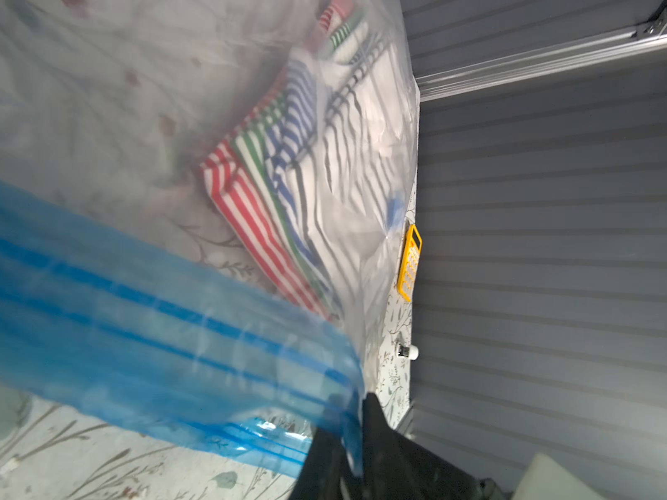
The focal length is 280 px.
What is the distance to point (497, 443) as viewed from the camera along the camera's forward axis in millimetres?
570

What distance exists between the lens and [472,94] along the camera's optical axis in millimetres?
652

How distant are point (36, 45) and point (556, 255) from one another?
716mm

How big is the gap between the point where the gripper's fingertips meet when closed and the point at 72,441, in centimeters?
13.7

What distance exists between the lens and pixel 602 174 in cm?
51.4

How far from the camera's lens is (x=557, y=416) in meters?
0.520

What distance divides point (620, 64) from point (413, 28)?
411mm

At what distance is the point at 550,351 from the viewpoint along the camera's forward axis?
53.4 cm

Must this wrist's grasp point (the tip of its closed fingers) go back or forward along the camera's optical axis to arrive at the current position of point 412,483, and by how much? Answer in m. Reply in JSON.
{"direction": "back", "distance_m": 0.035}

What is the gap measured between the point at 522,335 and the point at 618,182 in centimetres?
33.1

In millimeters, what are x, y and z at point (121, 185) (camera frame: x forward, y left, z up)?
(150, 108, 31)

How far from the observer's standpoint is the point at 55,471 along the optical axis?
0.436ft

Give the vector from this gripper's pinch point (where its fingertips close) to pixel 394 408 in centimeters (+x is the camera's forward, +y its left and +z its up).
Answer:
(44.6, -11.3, -24.0)

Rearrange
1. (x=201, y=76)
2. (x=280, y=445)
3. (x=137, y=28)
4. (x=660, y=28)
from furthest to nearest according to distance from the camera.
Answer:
(x=660, y=28) > (x=280, y=445) > (x=201, y=76) > (x=137, y=28)

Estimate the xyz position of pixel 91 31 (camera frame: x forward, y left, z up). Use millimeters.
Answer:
(138, 112, 95)

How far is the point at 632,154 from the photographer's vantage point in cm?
49.4

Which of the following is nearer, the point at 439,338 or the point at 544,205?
the point at 544,205

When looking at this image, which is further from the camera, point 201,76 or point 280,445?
point 280,445

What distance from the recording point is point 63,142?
0.132 m

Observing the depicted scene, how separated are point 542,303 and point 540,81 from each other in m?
0.449

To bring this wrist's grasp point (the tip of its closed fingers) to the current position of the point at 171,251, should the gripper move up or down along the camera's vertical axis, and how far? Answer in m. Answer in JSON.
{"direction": "up", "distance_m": 0.050}

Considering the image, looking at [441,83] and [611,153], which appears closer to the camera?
[611,153]

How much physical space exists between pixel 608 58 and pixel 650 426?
64.8 cm

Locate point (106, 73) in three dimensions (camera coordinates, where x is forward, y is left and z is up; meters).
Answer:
(0.144, 0.110, 0.080)

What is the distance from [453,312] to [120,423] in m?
0.620

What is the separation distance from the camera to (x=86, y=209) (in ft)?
0.457

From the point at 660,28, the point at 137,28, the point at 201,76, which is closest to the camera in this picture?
the point at 137,28
